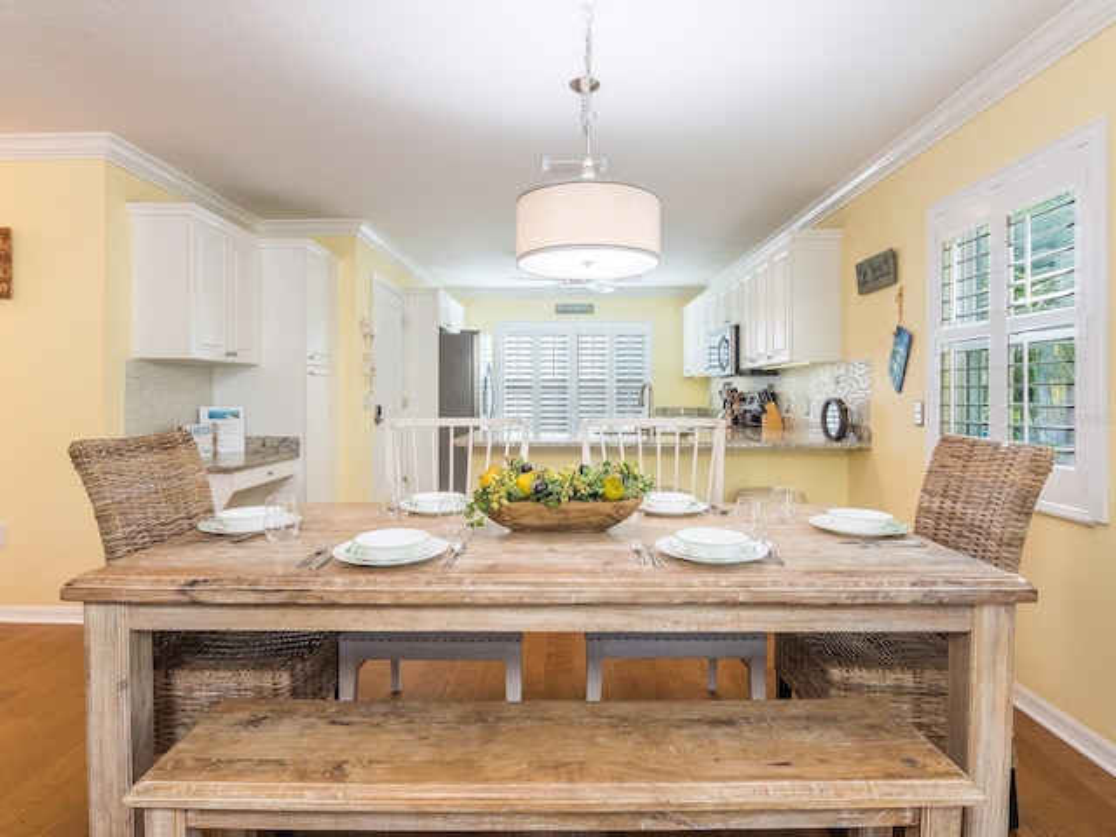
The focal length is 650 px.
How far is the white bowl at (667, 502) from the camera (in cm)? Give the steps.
Opposite edges: (643, 502), (696, 502)
True size ~ 17.3 cm
Size in pixels = 696 - 643 = 53 px
Depth = focal length * true size / size in pixels = 650 * 17.3 / 53 = 212.2 cm
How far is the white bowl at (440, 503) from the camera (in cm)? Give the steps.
Opposite edges: (406, 503), (467, 503)
True size ~ 20.0 cm
Size in pixels = 467 - 406 = 61 px
Depth = focal length * true size / size in pixels = 650 * 20.0 / 61 = 213.1 cm
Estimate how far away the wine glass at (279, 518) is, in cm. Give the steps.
Opposite edges: (281, 495), (281, 541)
True size ~ 11.8 cm
Size in pixels = 541 - 495 = 46 px
Depth = focal length * true size / size in pixels = 650 * 11.8 / 46 = 166.7 cm
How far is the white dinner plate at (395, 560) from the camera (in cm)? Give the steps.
Opposite edges: (332, 554), (449, 548)
True size ~ 26.9 cm
Size in pixels = sqrt((449 - 332)**2 + (554 - 548)**2) = 117 px
Depth = focal length * true size / size in pixels = 650 * 26.9 / 117 = 149.4 cm
